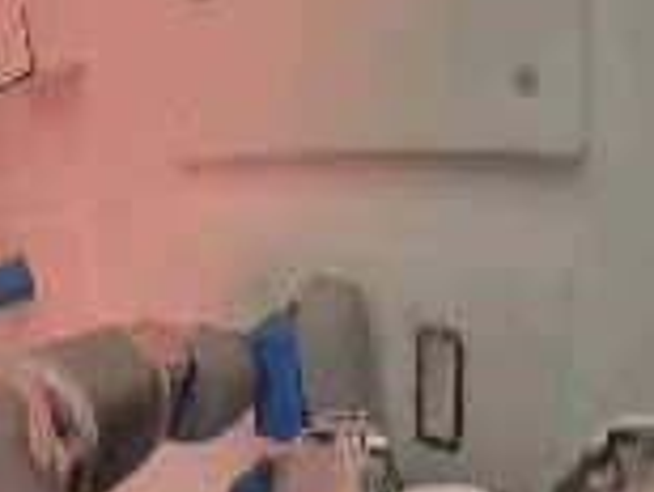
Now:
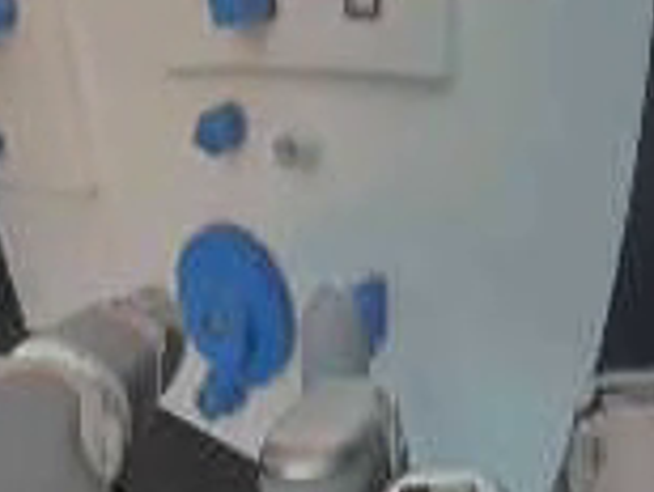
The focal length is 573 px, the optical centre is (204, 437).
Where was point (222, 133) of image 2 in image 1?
out of view
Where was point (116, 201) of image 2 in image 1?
out of view
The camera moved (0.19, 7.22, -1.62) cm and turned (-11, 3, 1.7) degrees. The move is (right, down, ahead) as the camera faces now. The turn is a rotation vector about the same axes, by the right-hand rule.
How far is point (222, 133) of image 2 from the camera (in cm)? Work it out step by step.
Match in image 1: out of view, so can't triangulate
Depth by eye: about 19.4 cm
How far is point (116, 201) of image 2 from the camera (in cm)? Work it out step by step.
Match in image 1: out of view, so can't triangulate
Depth by eye: about 27.6 cm
